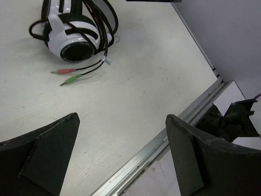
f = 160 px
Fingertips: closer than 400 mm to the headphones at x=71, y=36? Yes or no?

Yes.

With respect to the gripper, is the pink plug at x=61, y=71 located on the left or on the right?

Hmm, left.

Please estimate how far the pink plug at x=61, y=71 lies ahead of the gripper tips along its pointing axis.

Around 167 mm to go.

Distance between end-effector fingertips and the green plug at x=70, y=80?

approx 216 mm

